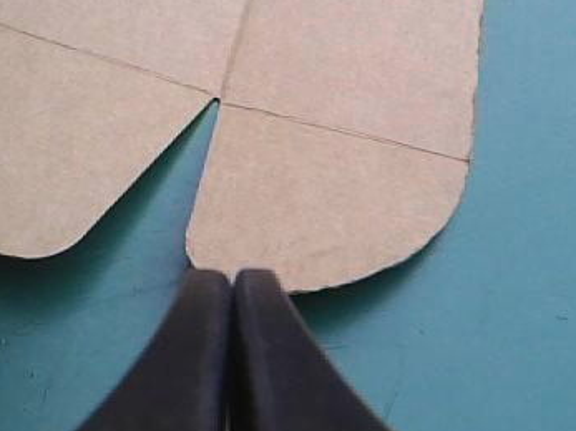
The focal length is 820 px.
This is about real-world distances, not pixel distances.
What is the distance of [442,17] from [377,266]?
0.12 metres

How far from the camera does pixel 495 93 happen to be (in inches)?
12.93

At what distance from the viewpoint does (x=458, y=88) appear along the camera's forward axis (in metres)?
0.33

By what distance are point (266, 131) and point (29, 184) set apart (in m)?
0.09

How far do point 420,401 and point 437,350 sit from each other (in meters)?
0.02

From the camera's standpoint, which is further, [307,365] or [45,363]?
[45,363]

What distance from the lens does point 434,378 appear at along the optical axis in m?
0.27

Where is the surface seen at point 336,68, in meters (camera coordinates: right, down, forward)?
(0.019, -0.058, 0.322)

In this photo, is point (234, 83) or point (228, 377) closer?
point (228, 377)

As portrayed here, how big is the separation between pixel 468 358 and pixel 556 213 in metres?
0.07

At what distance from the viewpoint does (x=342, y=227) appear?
0.29 m

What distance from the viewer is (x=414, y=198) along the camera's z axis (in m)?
0.30

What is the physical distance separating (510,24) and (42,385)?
0.23m

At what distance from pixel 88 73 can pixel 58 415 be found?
124 millimetres

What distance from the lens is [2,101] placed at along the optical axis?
29.1 centimetres

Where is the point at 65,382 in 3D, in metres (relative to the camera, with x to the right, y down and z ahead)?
(-0.069, 0.051, 0.258)

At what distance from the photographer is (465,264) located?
0.29 metres

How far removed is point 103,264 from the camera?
0.914 ft

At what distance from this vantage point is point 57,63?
30.3cm

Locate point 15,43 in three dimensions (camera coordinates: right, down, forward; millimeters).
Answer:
(-105, -66, 306)

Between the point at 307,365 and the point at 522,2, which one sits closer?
the point at 307,365
